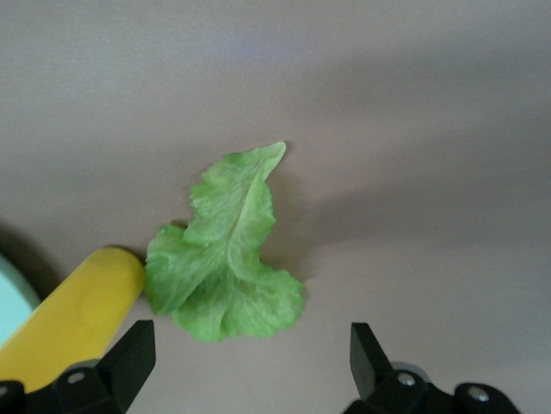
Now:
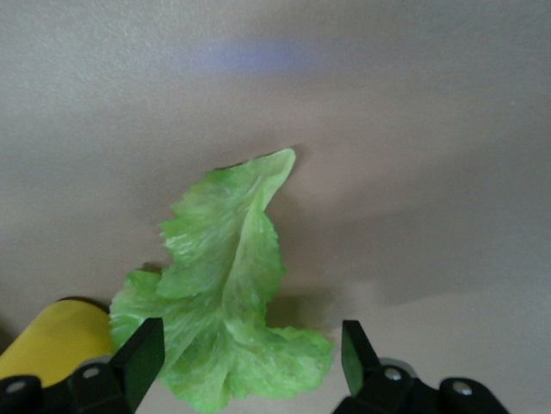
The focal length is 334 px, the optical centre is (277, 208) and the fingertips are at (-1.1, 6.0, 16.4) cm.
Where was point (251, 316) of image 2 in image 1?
[249, 256]
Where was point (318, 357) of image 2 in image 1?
[294, 299]
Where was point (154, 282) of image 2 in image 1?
[181, 232]
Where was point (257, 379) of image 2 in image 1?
[247, 316]
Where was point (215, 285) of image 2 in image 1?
[224, 235]
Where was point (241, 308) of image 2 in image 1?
[242, 251]
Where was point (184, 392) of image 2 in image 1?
[192, 324]
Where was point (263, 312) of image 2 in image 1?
[258, 253]
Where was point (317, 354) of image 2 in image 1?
[293, 297]
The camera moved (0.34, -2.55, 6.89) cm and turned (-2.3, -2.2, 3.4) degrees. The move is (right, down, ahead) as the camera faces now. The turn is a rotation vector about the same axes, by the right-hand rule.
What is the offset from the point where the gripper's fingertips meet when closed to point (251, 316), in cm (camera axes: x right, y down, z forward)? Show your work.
Match in image 1: (249, 256)
Lens distortion: small
With the camera's turn undone = (249, 256) rotated by (2.3, 2.2, -3.4) degrees = (264, 243)
Disparity in y = 243 - 316 = -73 px
Pixels from centre = 243 - 208 = 35 px
Depth = (focal length * move down - pixels from centre * move ahead) / disparity = (334 * (-2.55) - 35 * 6.89) / (-73) = (-851.7 - 241.15) / (-73) = -1092.85 / (-73) = 15.0 cm
Right of the camera = (x - centre x) * depth / focal length = (251 - 277) * 15.0 / 334 = -1.2 cm
Down from the camera = (y - centre y) * depth / focal length = (316 - 208) * 15.0 / 334 = 4.9 cm
Offset = (right, down, depth) - fingertips = (-1.2, 4.9, 15.0) - (-1.1, 6.0, 16.4) = (-0.1, -1.1, -1.4) cm
Between the fingers? maybe
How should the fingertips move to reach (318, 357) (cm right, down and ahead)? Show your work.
Match in image 1: (294, 299)
Lens distortion: small
With the camera's turn undone = (294, 299) rotated by (2.3, 2.2, -3.4) degrees = (312, 283)
Disparity in y = 283 - 357 = -74 px
Pixels from centre = 283 - 208 = 75 px
Depth = (focal length * move down - pixels from centre * move ahead) / disparity = (334 * (-2.55) - 75 * 6.89) / (-74) = (-851.7 - 516.75) / (-74) = -1368.45 / (-74) = 18.5 cm
Right of the camera = (x - centre x) * depth / focal length = (318 - 277) * 18.5 / 334 = 2.3 cm
Down from the camera = (y - centre y) * depth / focal length = (357 - 208) * 18.5 / 334 = 8.3 cm
Offset = (right, down, depth) - fingertips = (2.3, 8.3, 18.5) - (-1.1, 6.0, 16.4) = (3.4, 2.3, 2.1) cm
Between the fingers? no
